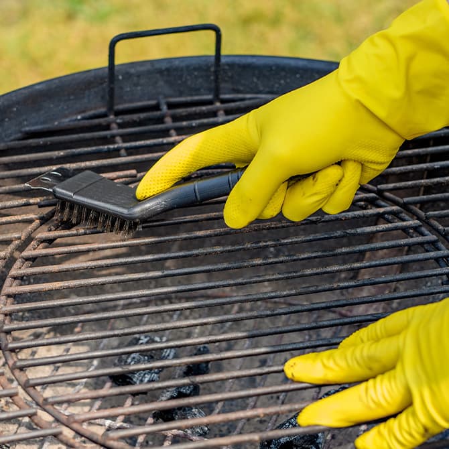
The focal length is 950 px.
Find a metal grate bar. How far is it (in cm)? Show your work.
Pixel: (218, 250)
Edge pixels: (10, 273), (435, 240)
Size in the image = √((435 − 10)² + (273 − 240)²) = 426 px
Real size ≈ 31.9 cm
Depth = focal length × real size ÷ size in the image = 950 × 31.9 ÷ 426 = 71.1 cm
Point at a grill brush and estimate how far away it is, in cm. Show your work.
Pixel: (122, 199)
Edge pixels: (27, 185), (228, 193)
Size in the image = √((228 − 27)² + (193 − 185)²) = 201 px
Real size ≈ 15.1 cm
Depth = focal length × real size ÷ size in the image = 950 × 15.1 ÷ 201 = 71.4 cm
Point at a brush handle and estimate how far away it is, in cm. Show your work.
Pixel: (187, 195)
Edge pixels: (129, 214), (243, 171)
Size in the image = √((243 − 129)² + (214 − 171)²) = 122 px
Real size ≈ 8.9 cm
Depth = focal length × real size ÷ size in the image = 950 × 8.9 ÷ 122 = 69.3 cm
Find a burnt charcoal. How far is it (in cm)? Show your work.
Pixel: (141, 359)
Edge pixels: (115, 384), (164, 340)
Size in the image = √((164 − 115)² + (384 − 340)²) = 66 px
Real size ≈ 5.2 cm
Depth = focal length × real size ÷ size in the image = 950 × 5.2 ÷ 66 = 74.8 cm
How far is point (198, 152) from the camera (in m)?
0.702
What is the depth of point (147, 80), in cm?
84.3
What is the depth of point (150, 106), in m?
0.841
